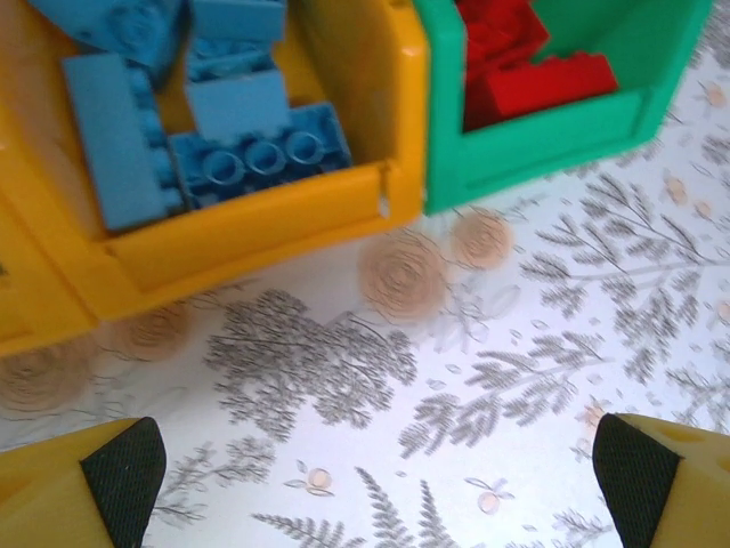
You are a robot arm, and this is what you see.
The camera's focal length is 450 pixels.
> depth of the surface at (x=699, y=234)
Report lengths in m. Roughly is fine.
Approx. 0.23 m
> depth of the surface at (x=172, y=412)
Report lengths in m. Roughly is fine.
Approx. 0.17 m
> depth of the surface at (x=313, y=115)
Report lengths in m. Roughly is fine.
Approx. 0.18 m
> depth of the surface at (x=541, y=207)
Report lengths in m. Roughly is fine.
Approx. 0.22 m
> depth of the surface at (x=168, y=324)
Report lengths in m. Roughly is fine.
Approx. 0.18 m
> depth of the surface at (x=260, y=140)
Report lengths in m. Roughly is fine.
Approx. 0.17 m
